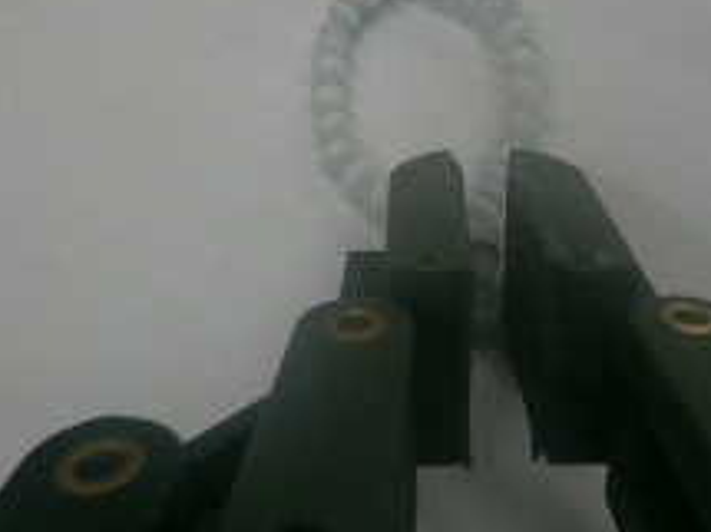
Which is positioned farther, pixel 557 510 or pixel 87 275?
pixel 87 275

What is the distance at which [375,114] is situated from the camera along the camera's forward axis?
4.94 inches

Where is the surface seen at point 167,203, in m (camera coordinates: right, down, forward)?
(-0.032, -0.011, 0.126)

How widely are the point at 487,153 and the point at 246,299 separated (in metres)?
0.046

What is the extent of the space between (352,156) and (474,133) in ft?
0.070

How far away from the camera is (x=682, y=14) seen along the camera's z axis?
122 millimetres

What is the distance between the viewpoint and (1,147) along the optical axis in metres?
0.134

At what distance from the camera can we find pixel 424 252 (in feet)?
0.261

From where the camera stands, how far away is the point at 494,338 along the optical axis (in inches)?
3.89

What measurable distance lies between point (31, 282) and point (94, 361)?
0.061 feet

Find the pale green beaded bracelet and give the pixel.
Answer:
(424,71)

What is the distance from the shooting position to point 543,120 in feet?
0.394

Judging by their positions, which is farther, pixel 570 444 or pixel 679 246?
pixel 679 246

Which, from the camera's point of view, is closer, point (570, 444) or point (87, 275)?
point (570, 444)

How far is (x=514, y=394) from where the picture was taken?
104mm

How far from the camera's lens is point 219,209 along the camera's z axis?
0.124 meters

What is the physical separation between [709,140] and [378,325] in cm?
7.6

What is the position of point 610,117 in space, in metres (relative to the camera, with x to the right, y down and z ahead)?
(0.044, -0.026, 0.118)
